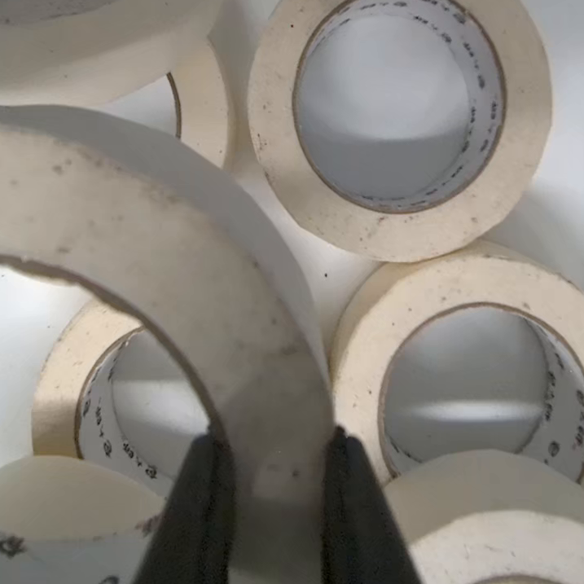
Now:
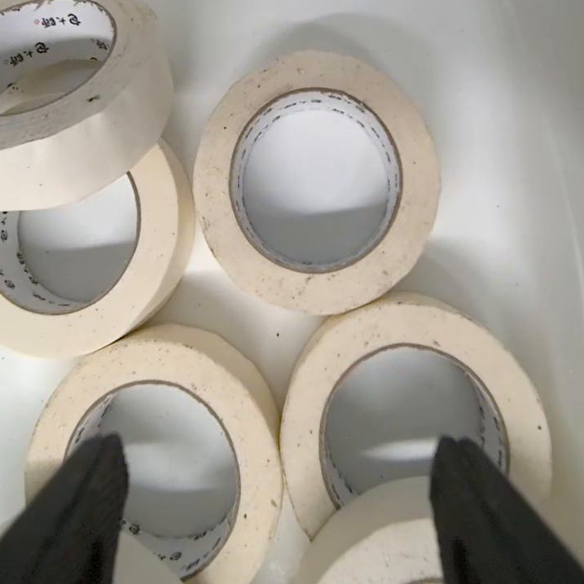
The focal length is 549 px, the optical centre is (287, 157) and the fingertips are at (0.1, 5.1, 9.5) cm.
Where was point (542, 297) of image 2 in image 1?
out of view
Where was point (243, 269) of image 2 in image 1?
[304, 200]
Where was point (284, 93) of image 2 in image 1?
out of view
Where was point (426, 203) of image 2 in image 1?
[531, 142]
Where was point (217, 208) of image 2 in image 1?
[276, 125]
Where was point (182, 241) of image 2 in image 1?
[229, 161]
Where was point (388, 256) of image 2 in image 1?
[480, 201]
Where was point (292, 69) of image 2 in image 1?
out of view
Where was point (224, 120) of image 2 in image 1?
[292, 16]
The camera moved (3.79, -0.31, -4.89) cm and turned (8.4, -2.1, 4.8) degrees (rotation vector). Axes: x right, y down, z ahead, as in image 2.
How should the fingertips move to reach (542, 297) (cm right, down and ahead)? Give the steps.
Same point in image 1: out of view, so can't triangulate
Depth ≈ 27.8 cm
Right of the camera ≈ 13.0 cm
Down from the camera ≈ 6.6 cm
Offset = (right, down, depth) − fingertips = (13.0, 6.6, 27.8) − (0.1, 5.1, 9.5) = (12.9, 1.5, 18.3) cm
Between the fingers? no
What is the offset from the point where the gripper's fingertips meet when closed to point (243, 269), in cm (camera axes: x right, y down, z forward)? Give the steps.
Same point in image 1: (304, 200)
Lens distortion: small
With the camera's turn undone = (304, 200) rotated by (-8.4, 2.1, -4.8) degrees = (332, 280)
Parallax in x = 332 − 243 = 89 px
Pixels from centre = 332 − 287 = 45 px
Depth = (focal length × move right − pixels from centre × move ahead) ÷ parallax = (549 × 3.79 − 45 × (-4.89)) ÷ 89 = (2080.71 − (-220.05)) ÷ 89 = 2300.76 ÷ 89 = 25.9 cm
Right of the camera ≈ -2.0 cm
Down from the camera ≈ 4.9 cm
Offset = (right, down, depth) − fingertips = (-2.0, 4.9, 25.9) − (0.1, 5.1, 9.5) = (-2.1, -0.2, 16.4) cm
Between the fingers? no
